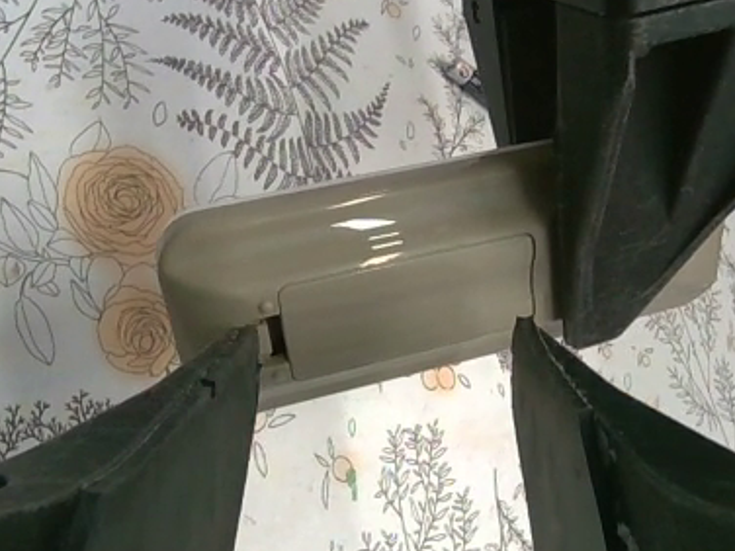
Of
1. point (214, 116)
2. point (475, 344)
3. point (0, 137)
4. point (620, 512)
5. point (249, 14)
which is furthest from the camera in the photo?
point (249, 14)

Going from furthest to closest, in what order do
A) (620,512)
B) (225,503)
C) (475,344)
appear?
(475,344)
(225,503)
(620,512)

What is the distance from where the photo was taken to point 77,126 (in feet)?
0.794

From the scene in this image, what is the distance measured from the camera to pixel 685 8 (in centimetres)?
11.7

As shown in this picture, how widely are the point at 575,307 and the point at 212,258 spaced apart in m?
0.078

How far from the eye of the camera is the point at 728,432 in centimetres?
39.0

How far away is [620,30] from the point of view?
118mm

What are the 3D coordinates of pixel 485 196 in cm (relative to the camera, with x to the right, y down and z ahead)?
(2.5, -1.7, 15.9)

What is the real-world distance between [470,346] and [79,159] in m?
0.142

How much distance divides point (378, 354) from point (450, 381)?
14.0 centimetres

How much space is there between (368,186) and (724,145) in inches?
2.80

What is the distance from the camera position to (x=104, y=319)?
23.1 centimetres

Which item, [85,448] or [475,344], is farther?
[475,344]

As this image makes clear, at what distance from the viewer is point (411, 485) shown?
0.903 ft

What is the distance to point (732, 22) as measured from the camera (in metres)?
0.120

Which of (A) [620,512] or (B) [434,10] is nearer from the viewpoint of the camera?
(A) [620,512]

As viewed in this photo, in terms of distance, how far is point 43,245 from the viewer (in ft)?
0.744

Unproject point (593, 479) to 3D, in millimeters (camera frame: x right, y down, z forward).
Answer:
(26, 23, 88)

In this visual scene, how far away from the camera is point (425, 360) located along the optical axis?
168mm

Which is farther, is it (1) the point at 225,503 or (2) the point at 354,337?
(2) the point at 354,337

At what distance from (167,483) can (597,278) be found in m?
0.104

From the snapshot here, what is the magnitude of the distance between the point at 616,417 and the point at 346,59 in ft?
0.803

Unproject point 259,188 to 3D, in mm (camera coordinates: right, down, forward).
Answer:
(-38, -31, 273)
